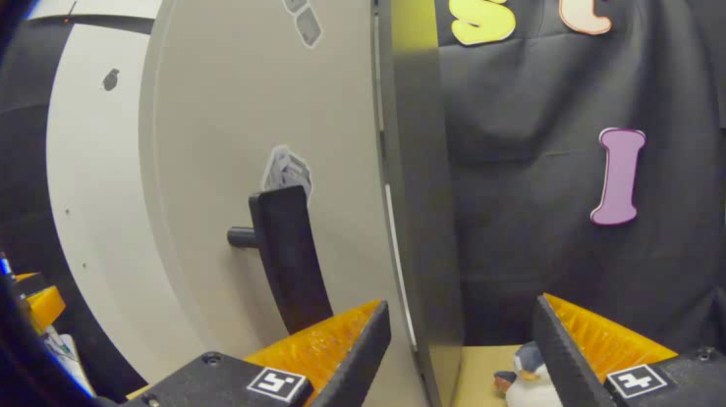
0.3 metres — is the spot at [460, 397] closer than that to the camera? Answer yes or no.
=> No.
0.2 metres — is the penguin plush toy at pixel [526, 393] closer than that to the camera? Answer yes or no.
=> No.
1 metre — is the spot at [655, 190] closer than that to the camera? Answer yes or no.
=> Yes.
